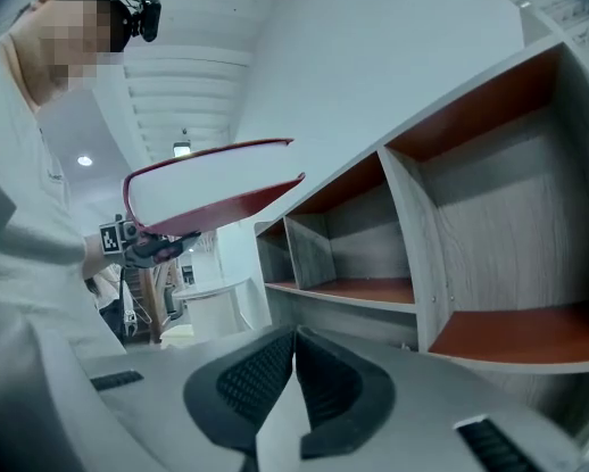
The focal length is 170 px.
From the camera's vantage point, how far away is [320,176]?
535 millimetres

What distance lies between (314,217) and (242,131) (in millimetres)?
1301

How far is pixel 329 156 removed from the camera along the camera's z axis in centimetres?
48.4

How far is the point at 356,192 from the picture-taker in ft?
1.248

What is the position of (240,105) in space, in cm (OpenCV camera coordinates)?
(-52.3, -124.6, 137.4)

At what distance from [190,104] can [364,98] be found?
1.980 metres

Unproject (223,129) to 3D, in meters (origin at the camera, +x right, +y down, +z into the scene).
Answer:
(-0.922, -1.374, 1.924)

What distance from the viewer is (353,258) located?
0.442m

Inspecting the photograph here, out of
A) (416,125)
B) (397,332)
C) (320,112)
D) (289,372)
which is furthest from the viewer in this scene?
(320,112)

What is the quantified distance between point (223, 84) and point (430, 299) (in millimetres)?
2142

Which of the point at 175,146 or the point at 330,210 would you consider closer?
the point at 330,210

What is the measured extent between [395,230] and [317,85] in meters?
0.534

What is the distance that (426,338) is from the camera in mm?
154

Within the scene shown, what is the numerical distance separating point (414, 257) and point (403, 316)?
24.9 cm

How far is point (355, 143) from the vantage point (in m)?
0.392

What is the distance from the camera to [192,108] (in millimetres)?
1476

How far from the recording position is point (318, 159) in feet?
1.733

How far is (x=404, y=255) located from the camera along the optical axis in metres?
0.321

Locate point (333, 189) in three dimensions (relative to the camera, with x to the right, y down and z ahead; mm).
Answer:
(83, -99, 351)

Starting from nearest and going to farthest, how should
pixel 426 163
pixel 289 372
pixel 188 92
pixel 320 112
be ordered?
pixel 289 372 → pixel 426 163 → pixel 320 112 → pixel 188 92

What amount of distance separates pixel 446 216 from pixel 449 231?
27 millimetres

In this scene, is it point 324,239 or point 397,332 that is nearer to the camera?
point 397,332

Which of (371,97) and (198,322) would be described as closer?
(371,97)
